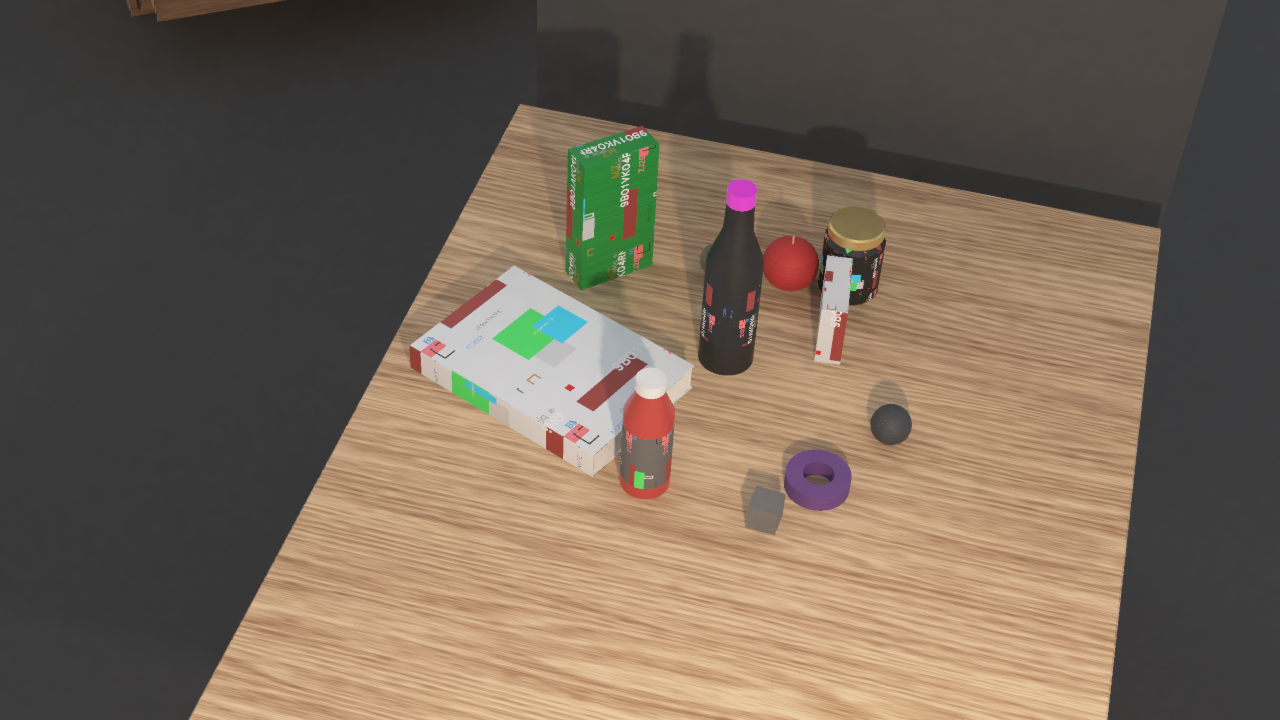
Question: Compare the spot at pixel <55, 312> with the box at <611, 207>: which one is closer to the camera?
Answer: the box at <611, 207>

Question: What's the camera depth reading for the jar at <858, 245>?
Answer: roughly 6.8 feet

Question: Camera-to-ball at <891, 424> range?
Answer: roughly 6.4 feet

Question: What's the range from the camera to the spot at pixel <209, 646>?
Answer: roughly 8.4 feet

